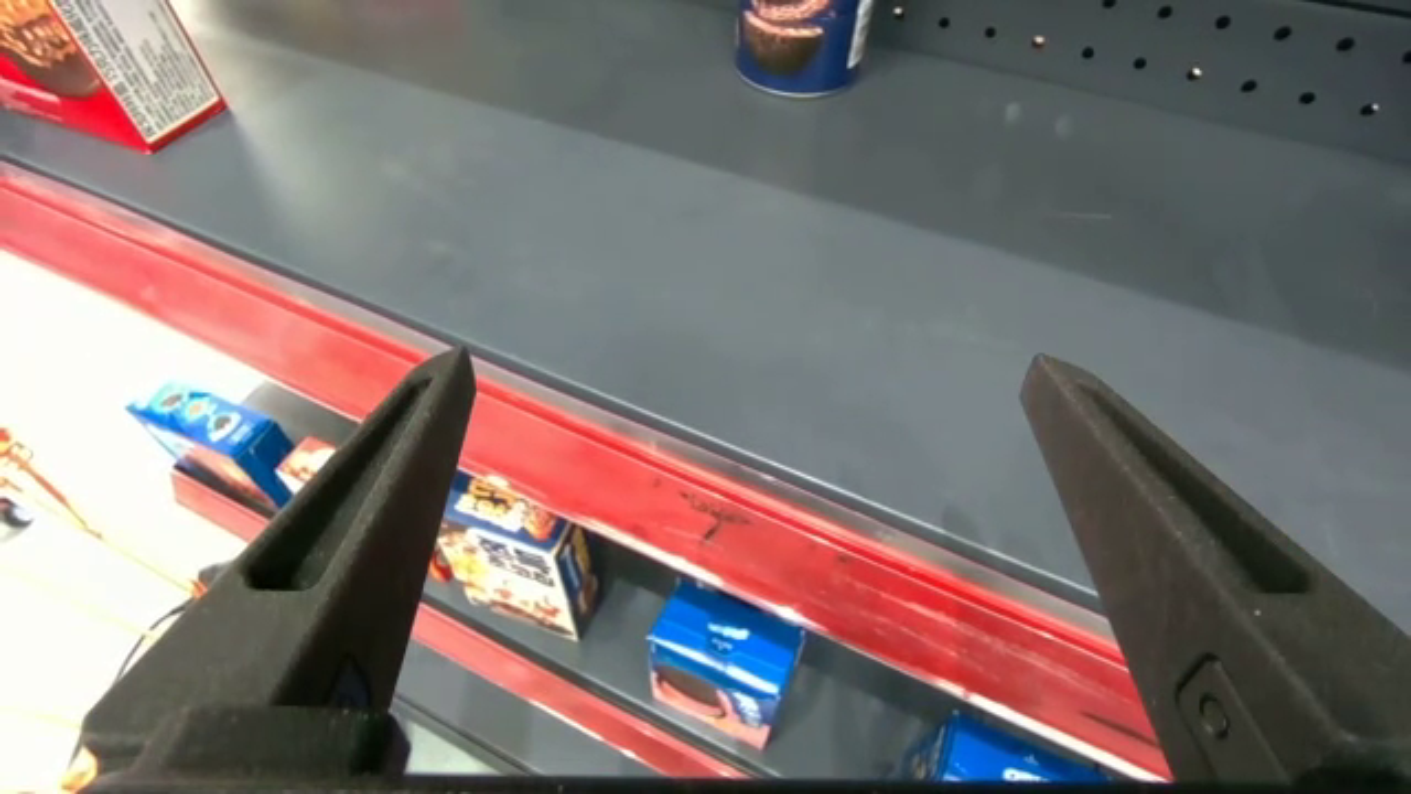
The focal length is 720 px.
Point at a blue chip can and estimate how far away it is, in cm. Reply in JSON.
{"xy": [801, 36], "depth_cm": 34.8}
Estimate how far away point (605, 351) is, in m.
0.27
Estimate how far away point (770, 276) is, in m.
0.30
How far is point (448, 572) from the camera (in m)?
0.61
